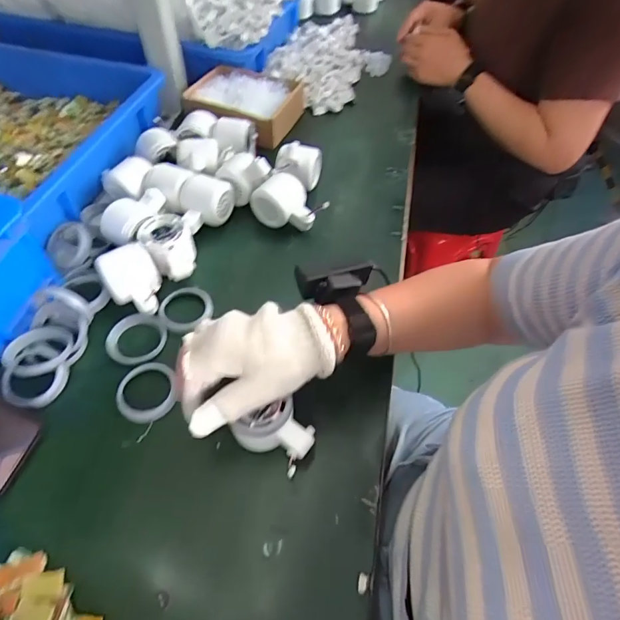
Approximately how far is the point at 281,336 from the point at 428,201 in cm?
67.5

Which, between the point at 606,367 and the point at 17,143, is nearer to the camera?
the point at 606,367

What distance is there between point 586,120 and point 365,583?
0.810 meters

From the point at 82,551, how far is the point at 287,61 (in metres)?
0.880

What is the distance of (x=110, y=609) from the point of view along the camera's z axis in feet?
1.001

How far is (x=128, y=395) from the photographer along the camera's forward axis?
40.8 centimetres

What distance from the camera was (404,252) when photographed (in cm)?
55.3

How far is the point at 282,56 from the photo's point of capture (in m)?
0.833

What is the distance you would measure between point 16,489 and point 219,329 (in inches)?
8.84

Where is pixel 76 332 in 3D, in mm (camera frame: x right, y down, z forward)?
(-251, 24, 437)

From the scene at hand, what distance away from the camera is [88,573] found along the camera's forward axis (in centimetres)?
31.7

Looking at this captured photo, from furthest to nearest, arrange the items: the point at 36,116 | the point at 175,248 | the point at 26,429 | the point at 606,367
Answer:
the point at 36,116 → the point at 175,248 → the point at 26,429 → the point at 606,367

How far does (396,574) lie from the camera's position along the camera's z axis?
14.75 inches

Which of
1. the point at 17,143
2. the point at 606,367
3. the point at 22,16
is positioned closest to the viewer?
the point at 606,367

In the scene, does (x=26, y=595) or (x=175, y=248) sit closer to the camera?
(x=26, y=595)

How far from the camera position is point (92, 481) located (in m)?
0.360

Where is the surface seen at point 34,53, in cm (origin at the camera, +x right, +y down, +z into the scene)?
(-47.5, -44.3, 70.3)

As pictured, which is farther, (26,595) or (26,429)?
(26,429)

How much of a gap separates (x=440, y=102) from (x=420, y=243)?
1.281ft

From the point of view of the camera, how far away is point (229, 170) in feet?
1.803

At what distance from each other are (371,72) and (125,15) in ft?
1.633

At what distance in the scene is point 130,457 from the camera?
0.376 m

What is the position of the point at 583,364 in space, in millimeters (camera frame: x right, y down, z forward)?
(164, 33, 245)
